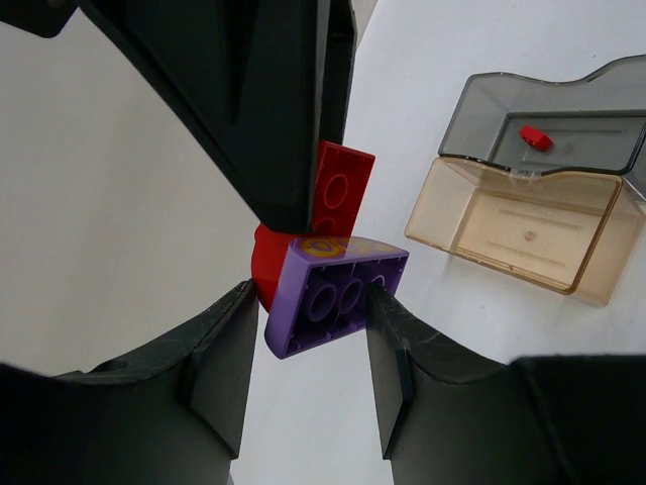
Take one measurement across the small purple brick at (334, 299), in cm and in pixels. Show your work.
Actual span ≈ 3.8 cm
Endpoints: (322, 343), (352, 237)
Span in the image = √((352 − 322)² + (343 − 237)²) = 110 px
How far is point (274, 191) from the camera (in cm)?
10.9
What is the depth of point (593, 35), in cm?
34.4
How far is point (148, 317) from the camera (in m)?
0.636
